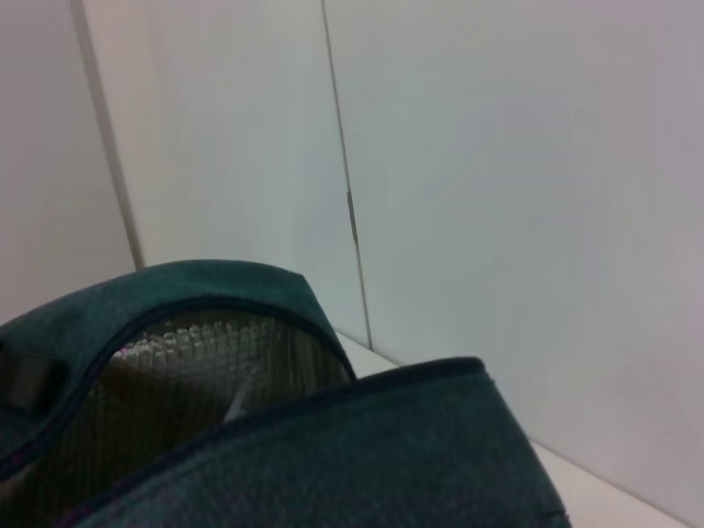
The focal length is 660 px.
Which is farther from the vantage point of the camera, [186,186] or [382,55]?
[186,186]

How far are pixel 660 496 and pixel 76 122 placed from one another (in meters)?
1.180

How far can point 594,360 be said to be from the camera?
1.251ft

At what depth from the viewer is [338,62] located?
492 millimetres

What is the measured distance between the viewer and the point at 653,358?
348mm

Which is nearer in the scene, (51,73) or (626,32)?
(626,32)

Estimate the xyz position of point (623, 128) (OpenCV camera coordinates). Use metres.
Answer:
(0.126, -0.066, 0.321)

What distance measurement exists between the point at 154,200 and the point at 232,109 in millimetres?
552

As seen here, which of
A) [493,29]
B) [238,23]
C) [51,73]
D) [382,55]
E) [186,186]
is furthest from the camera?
[51,73]

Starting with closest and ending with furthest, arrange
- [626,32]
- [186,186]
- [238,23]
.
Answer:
[626,32]
[238,23]
[186,186]

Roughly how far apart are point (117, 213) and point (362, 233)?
91.4 cm

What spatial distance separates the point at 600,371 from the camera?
1.247ft

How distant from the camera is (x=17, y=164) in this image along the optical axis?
122.4 centimetres

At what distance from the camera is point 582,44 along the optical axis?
32.5 cm

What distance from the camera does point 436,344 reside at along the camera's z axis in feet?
1.655

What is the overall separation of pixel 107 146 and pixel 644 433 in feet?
3.772

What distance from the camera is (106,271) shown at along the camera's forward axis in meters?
1.340

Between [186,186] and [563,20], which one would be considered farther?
[186,186]

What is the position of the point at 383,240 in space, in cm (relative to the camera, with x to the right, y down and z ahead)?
(1.9, -2.0, 51.9)

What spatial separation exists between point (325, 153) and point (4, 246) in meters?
0.949

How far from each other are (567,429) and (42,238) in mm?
1138

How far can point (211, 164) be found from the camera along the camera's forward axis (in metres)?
0.758

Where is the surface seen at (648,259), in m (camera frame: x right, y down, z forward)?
(0.143, -0.004, 0.332)
